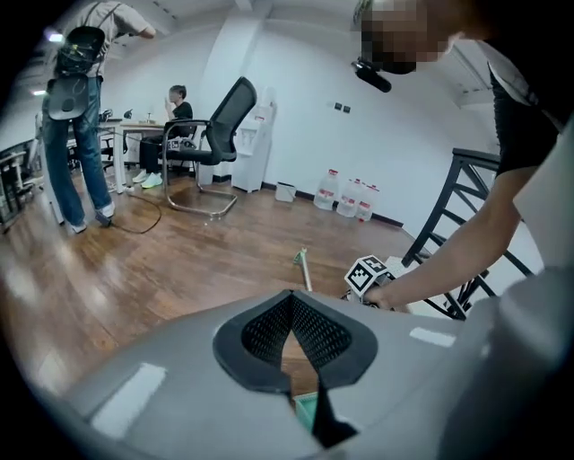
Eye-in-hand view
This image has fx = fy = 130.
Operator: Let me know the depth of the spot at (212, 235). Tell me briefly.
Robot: The spot at (212, 235) sits 0.740 meters from the camera.
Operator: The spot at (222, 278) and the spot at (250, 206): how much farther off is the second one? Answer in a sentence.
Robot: Subtracting the depth of the spot at (222, 278) from that of the spot at (250, 206) gives 0.683 meters.
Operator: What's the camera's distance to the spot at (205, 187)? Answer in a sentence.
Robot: From where the picture was taken, the spot at (205, 187) is about 1.365 meters away.
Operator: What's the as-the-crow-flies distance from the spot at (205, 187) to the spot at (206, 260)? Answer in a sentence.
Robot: The vector from the spot at (205, 187) to the spot at (206, 260) has a length of 1.144 meters.
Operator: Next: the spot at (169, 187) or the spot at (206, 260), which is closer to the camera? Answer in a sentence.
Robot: For the spot at (169, 187) versus the spot at (206, 260), closer to the camera is the spot at (206, 260).
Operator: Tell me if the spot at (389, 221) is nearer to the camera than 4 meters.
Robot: yes
